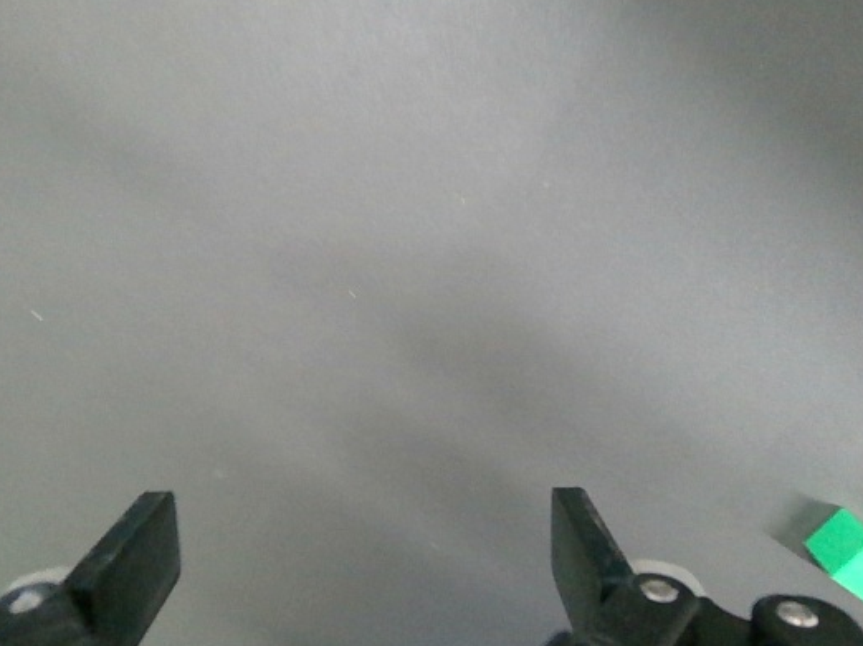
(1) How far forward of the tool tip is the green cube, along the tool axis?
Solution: Around 22.3 cm
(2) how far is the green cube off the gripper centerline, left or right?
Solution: 29.2 cm to the right
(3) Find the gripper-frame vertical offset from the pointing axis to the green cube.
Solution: 12.6 cm down
